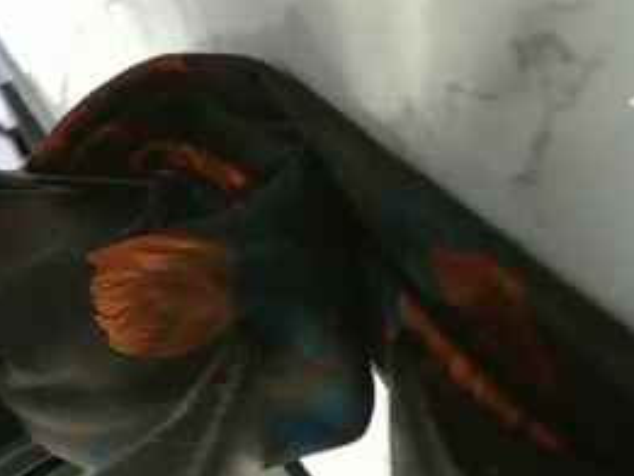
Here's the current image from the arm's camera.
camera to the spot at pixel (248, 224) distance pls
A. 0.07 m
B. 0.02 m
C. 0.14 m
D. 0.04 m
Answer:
C
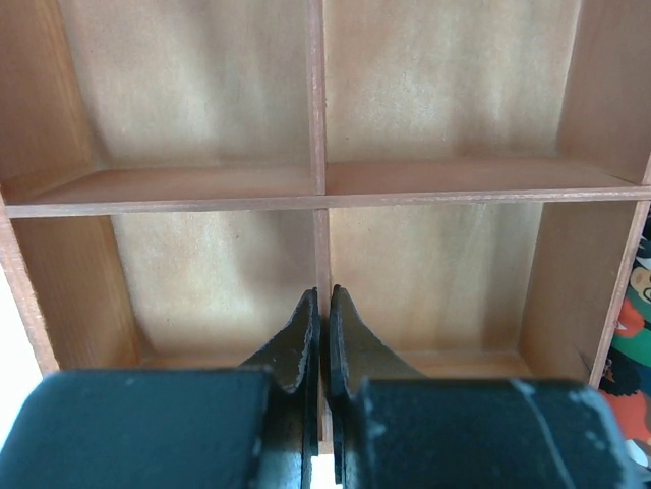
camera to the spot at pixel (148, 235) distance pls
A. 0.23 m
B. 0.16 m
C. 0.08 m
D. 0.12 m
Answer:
B
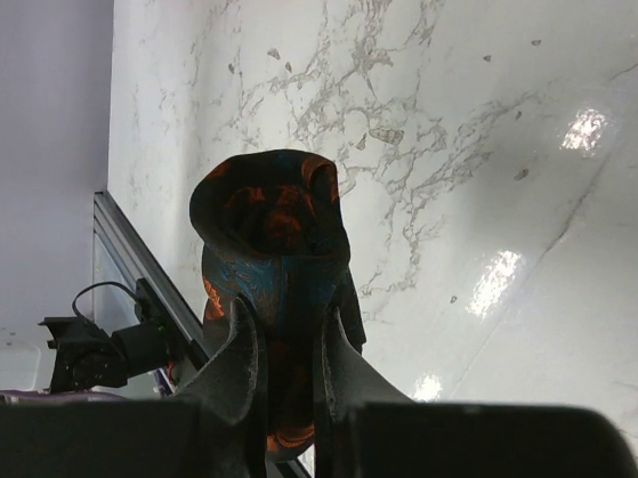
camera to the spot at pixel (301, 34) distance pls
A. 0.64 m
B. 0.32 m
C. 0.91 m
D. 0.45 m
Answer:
B
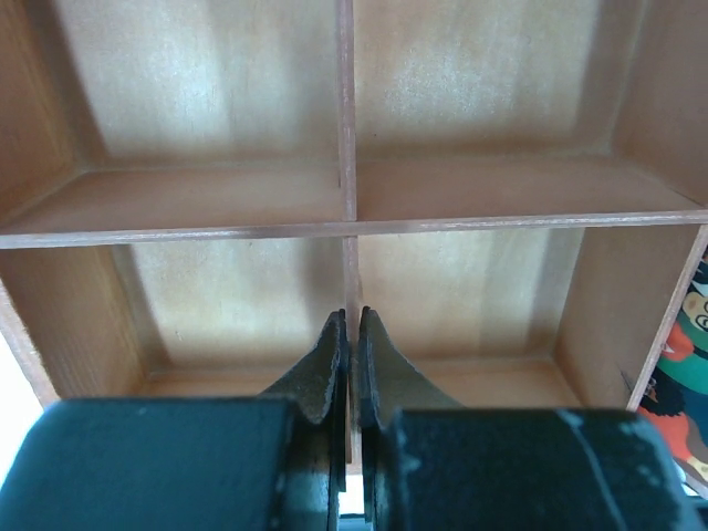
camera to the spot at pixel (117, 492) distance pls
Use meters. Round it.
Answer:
0.03 m.
